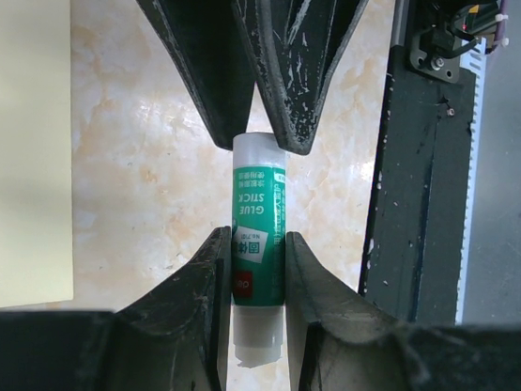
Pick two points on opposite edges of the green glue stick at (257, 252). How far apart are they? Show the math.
Actual size ≈ 7.9 cm
Opposite edges: (256, 365), (259, 133)
Size in the image = √((259 − 256)² + (365 − 133)²) = 232 px
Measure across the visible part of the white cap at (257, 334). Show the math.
Actual size ≈ 2.0 cm
Opposite edges: (257, 306), (257, 365)
Size in the image = 365 − 306 = 59 px
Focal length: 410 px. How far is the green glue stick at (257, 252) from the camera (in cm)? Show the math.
Depth = focal length × actual size / size in the image = 410 × 7.9 / 232 = 14.0 cm
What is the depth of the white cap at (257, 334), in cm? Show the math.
Depth = focal length × actual size / size in the image = 410 × 2.0 / 59 = 13.9 cm
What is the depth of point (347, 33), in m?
0.13
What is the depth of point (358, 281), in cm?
37.9
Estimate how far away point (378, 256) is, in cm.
38.9
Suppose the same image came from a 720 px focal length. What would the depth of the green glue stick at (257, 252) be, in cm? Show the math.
Depth = focal length × actual size / size in the image = 720 × 7.9 / 232 = 24.5 cm
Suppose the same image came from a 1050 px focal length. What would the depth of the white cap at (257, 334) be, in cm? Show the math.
Depth = focal length × actual size / size in the image = 1050 × 2.0 / 59 = 35.6 cm
